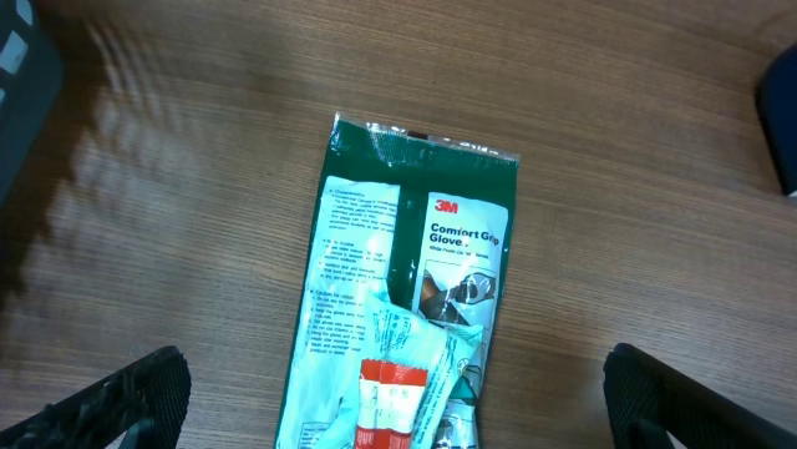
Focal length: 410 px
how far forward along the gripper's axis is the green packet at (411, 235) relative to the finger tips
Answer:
0.170 metres.
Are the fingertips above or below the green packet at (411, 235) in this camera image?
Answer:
Below.
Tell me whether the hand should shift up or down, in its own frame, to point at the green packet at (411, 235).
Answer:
Down.
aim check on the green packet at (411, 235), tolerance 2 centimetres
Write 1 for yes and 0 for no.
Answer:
0
